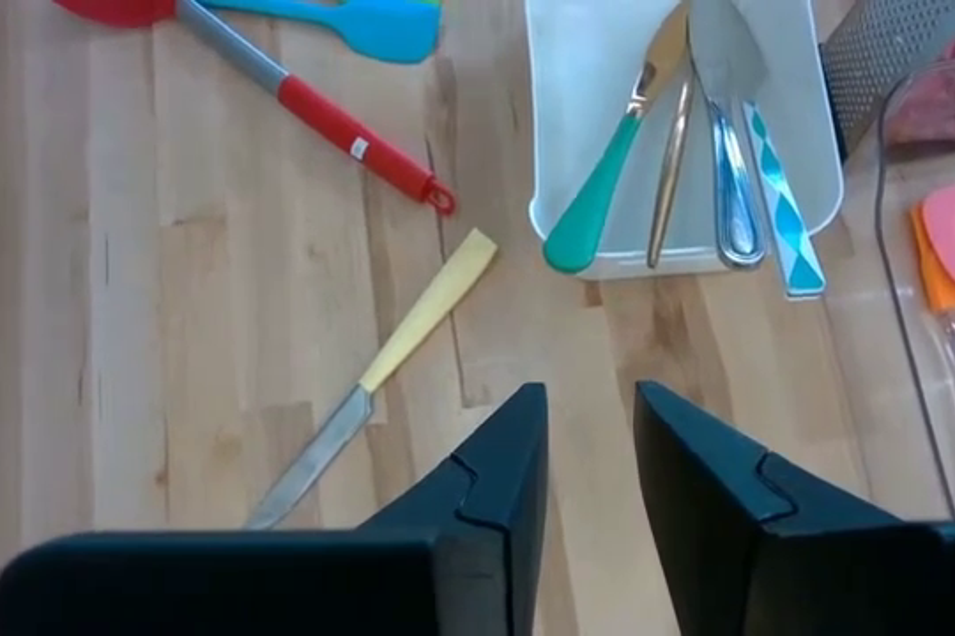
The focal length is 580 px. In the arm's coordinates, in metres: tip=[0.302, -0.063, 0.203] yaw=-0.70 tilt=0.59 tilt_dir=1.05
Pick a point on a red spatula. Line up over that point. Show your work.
Red spatula: pixel (294, 94)
Spot straight below the gripper: (608, 431)
Offset right in the image: about -0.189 m
Offset up in the image: about 0.202 m
Image right, in the arm's axes = (cos(yaw), sin(yaw)) = (cos(-0.70), sin(-0.70)) = (0.765, -0.644)
Image up, in the arm's axes = (-sin(yaw), cos(yaw)) = (0.644, 0.765)
Move = offset right * image right + offset up * image up = -0.189 * (0.765, -0.644) + 0.202 * (0.644, 0.765) = (-0.014, 0.276) m
New position = tip + move = (0.302, -0.063) + (-0.014, 0.276) = (0.288, 0.213) m
Distance to move = sqrt((-0.014)^2 + 0.276^2) = 0.276 m
Lined up before moving (within 0.02 m)? 0.276 >= 0.02, so no
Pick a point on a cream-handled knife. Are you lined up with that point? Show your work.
Cream-handled knife: pixel (467, 264)
Spot straight below the gripper: (608, 431)
Offset right in the image: about -0.078 m
Offset up in the image: about 0.093 m
Image right, in the arm's axes = (cos(yaw), sin(yaw)) = (cos(-0.70), sin(-0.70)) = (0.765, -0.644)
Image up, in the arm's axes = (-sin(yaw), cos(yaw)) = (0.644, 0.765)
Move = offset right * image right + offset up * image up = -0.078 * (0.765, -0.644) + 0.093 * (0.644, 0.765) = (0.000, 0.121) m
New position = tip + move = (0.302, -0.063) + (0.000, 0.121) = (0.302, 0.058) m
Distance to move = sqrt(0.000^2 + 0.121^2) = 0.121 m
Lined up (within 0.02 m)? 0.121 >= 0.02, so no
